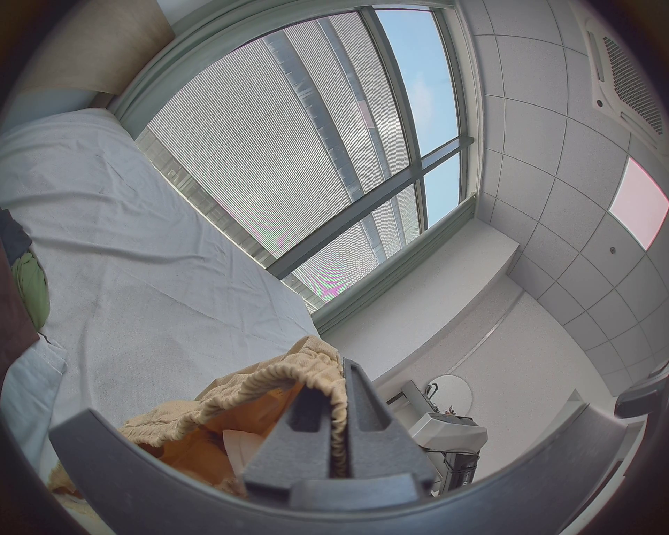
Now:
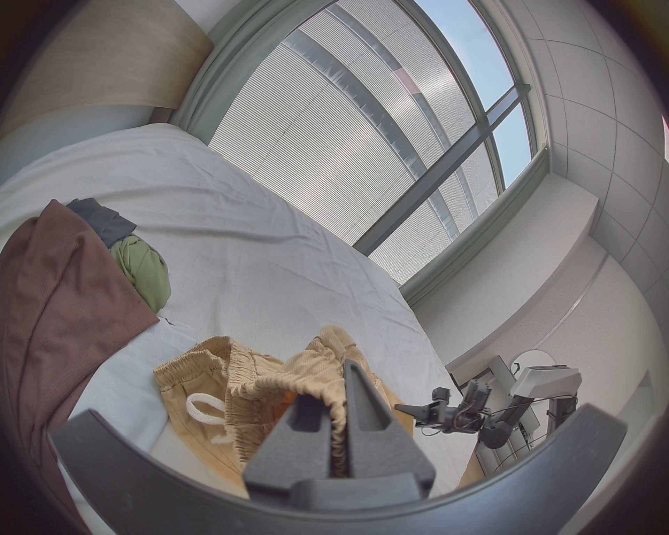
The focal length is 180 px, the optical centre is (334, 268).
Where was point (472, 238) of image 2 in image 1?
[390, 270]
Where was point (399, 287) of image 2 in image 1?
[315, 311]
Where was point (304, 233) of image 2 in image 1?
[206, 252]
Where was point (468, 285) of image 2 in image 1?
[383, 313]
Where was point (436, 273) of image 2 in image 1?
[352, 300]
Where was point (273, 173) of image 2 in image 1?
[193, 181]
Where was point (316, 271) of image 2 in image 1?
[203, 297]
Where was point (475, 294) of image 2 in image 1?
[389, 322]
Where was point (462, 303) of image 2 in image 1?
[377, 331]
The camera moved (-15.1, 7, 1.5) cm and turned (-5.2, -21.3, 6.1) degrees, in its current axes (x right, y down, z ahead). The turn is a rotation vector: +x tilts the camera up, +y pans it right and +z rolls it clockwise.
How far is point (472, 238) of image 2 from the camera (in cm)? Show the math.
Same point in image 1: (390, 270)
Lens distortion: too large to triangulate
Depth by eye: about 155.9 cm
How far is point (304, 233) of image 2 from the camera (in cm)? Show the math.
Same point in image 1: (206, 252)
Lens distortion: too large to triangulate
Depth by eye: about 85.1 cm
